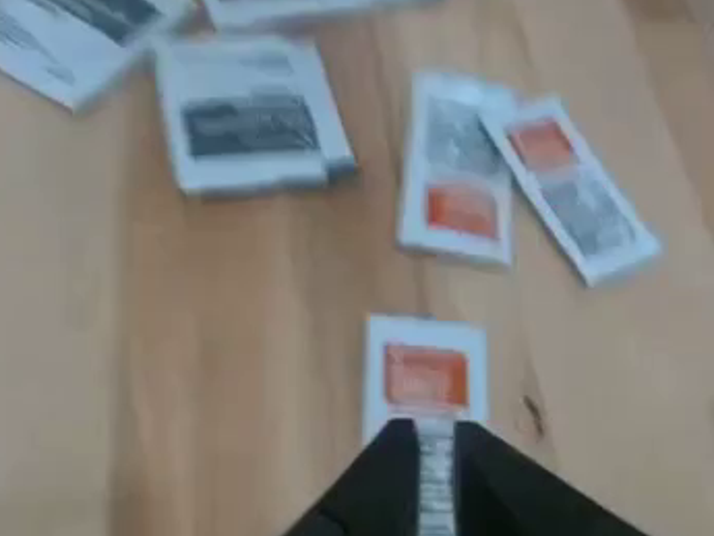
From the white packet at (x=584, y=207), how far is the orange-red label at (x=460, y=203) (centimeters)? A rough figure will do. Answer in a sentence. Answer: In the real scene, the white packet at (x=584, y=207) and the orange-red label at (x=460, y=203) are separated by 4 centimeters, point to point.
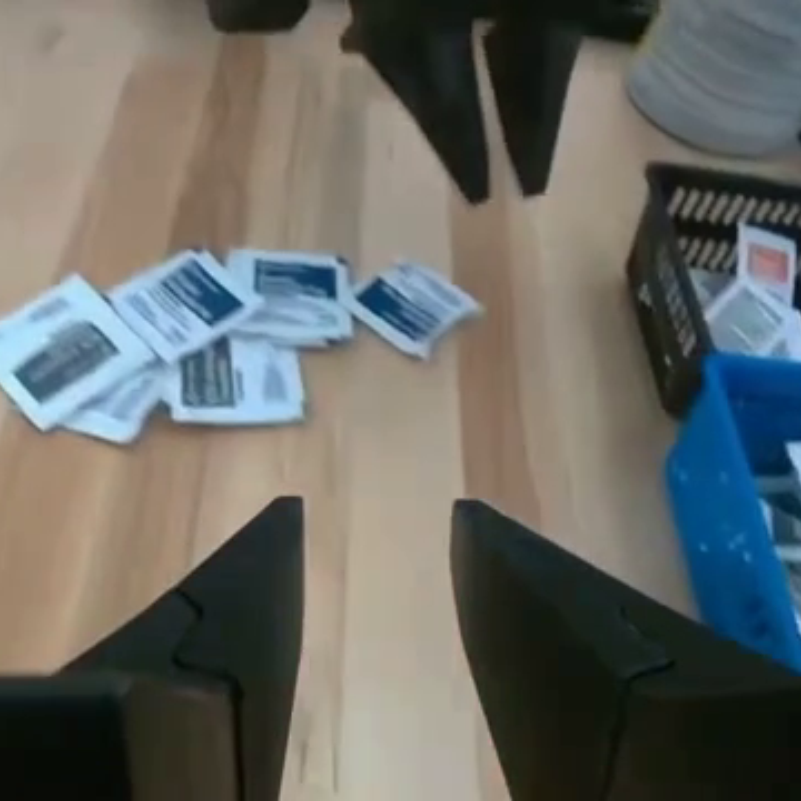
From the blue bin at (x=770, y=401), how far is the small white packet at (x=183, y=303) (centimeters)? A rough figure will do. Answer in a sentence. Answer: In the real scene, the blue bin at (x=770, y=401) and the small white packet at (x=183, y=303) are separated by 23 centimeters, point to point.
